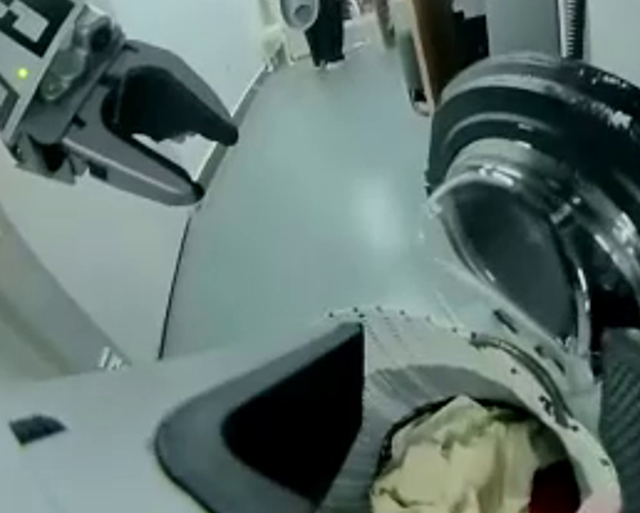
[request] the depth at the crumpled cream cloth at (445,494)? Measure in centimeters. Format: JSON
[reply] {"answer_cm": 53.6}
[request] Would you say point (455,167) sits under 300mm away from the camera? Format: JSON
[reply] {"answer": false}
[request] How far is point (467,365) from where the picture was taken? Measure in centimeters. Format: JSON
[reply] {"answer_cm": 51.1}
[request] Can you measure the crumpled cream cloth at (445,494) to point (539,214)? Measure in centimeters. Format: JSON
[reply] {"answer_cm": 47.5}
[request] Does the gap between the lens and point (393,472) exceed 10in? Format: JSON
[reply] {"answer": true}
